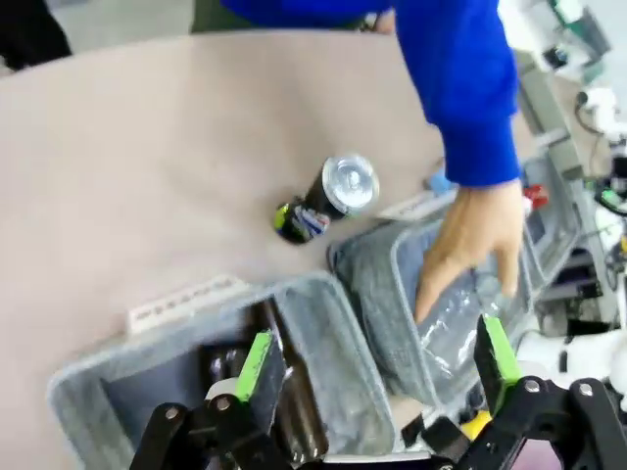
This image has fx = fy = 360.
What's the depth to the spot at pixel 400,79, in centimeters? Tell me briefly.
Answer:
Looking through the camera, the spot at pixel 400,79 is about 57.2cm away.
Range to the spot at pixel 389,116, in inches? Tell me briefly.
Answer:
Relative to the camera, the spot at pixel 389,116 sits at a depth of 21.1in.
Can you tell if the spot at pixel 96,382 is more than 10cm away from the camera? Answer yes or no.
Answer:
Yes
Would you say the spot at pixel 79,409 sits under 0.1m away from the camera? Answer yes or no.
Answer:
No
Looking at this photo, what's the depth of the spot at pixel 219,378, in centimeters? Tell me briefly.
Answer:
The range from the camera to the spot at pixel 219,378 is 29.0cm.
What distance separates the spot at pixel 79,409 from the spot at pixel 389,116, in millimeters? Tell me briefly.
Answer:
The straight-line distance between the spot at pixel 79,409 and the spot at pixel 389,116 is 560mm.
